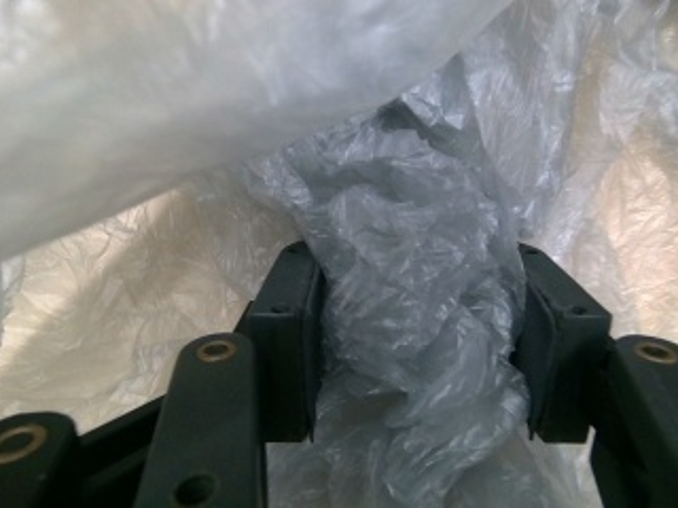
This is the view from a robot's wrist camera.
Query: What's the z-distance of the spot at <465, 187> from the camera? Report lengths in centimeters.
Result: 9.9cm
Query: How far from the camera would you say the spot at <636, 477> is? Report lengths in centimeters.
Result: 6.3cm
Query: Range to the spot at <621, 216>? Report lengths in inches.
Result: 6.0in
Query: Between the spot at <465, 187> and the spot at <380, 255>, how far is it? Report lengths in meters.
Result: 0.025m
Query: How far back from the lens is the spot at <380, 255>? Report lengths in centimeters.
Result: 9.3cm
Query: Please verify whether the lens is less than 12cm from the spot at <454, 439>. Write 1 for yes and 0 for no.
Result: 1
